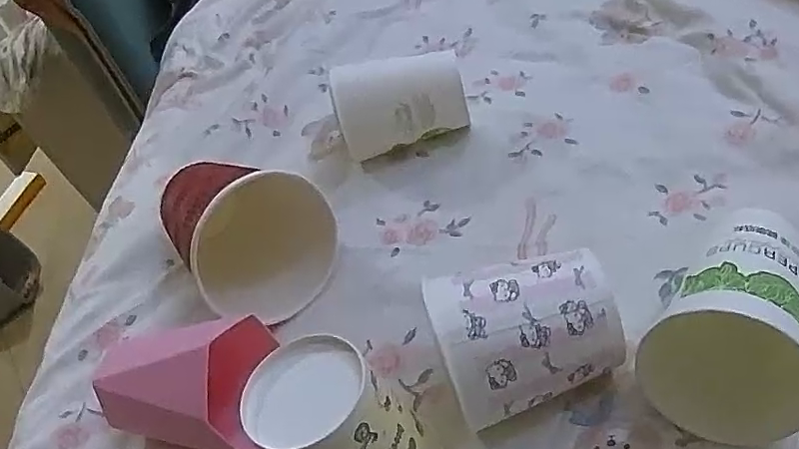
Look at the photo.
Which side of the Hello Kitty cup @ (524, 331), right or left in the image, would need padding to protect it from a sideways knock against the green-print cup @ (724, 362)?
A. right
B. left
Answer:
A
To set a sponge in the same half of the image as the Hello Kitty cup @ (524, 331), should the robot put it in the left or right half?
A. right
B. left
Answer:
A
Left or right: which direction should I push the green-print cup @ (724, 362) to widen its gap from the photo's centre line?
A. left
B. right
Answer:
B
